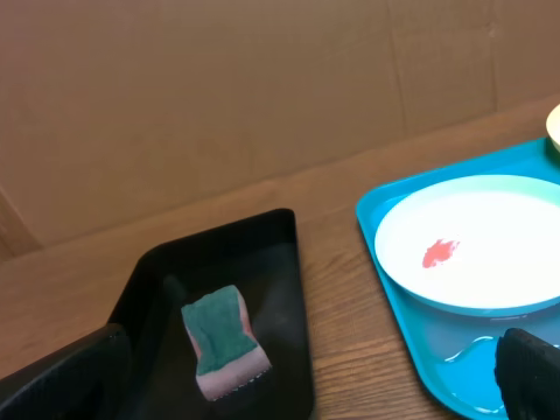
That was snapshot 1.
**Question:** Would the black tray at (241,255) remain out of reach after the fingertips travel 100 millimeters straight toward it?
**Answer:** Yep

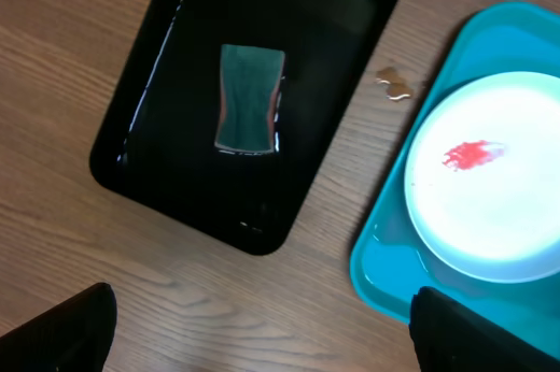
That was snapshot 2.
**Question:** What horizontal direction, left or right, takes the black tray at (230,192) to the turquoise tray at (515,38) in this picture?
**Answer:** right

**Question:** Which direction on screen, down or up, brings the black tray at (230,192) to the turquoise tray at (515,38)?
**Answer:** up

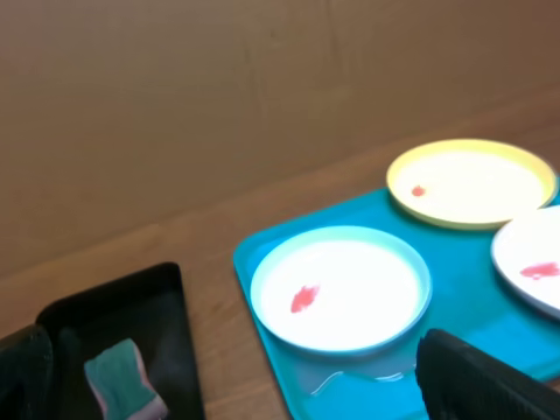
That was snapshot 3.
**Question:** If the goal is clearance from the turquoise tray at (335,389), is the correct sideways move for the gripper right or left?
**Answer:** left

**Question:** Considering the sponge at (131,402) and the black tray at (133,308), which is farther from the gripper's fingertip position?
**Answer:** black tray

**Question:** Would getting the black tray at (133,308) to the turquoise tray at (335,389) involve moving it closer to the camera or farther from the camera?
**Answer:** closer

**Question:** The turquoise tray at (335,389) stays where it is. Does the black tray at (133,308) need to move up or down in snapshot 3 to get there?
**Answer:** down

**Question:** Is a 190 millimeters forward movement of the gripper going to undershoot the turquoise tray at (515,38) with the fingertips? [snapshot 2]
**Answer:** Yep

